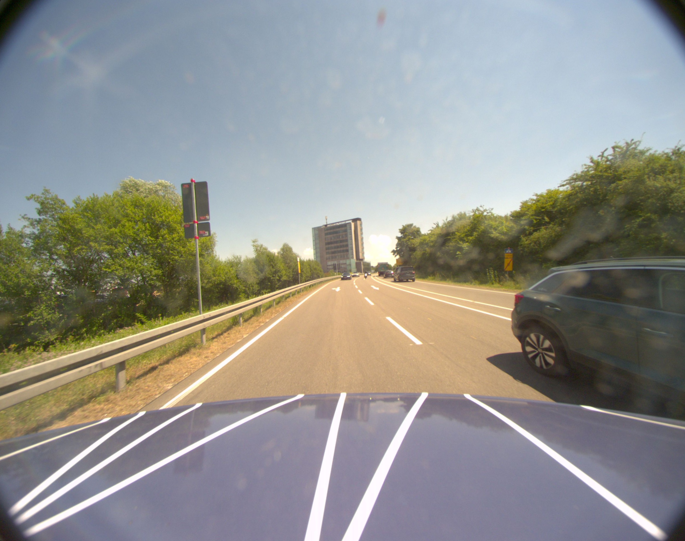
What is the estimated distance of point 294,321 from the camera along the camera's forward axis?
27.6 feet

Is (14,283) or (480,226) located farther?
(480,226)

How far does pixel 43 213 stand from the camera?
38.3 feet

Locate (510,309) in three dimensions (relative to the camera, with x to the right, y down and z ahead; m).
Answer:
(2.64, 0.57, 3.82)

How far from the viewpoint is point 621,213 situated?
11.6 metres

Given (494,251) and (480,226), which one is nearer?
(494,251)

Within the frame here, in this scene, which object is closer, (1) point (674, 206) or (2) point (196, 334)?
(2) point (196, 334)

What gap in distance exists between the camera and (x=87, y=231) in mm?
12483

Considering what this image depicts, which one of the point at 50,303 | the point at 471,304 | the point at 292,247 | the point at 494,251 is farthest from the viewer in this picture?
the point at 292,247

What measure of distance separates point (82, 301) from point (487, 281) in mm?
18968

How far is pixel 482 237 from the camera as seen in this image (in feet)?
75.6

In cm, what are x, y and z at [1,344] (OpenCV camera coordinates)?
(-1413, 295, 993)

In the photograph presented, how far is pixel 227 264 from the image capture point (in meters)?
26.4

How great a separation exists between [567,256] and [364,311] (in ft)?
46.2

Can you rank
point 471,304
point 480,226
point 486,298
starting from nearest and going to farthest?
point 486,298 → point 471,304 → point 480,226

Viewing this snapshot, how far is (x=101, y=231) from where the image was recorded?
39.2 feet

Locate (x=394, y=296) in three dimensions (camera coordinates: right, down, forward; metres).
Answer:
(3.08, 1.41, 14.51)

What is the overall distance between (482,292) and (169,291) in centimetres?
2192

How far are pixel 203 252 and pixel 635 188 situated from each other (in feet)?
86.6

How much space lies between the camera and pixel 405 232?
57.2m

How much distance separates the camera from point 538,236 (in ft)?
55.1

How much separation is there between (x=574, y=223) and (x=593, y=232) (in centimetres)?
166

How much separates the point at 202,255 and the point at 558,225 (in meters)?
24.0
